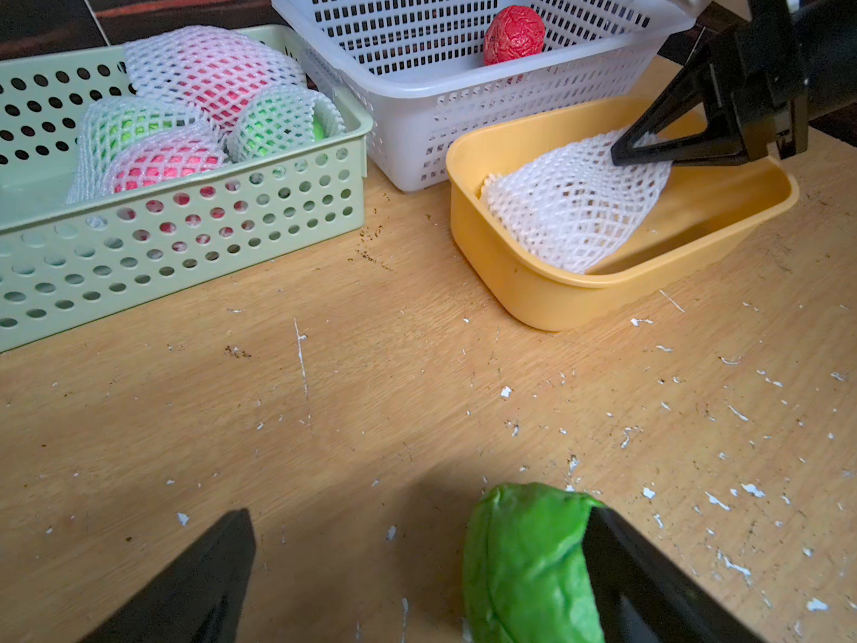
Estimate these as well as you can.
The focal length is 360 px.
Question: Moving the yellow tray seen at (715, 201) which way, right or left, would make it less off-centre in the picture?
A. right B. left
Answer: B

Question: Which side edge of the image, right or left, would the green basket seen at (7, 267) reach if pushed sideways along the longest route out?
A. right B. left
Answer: A

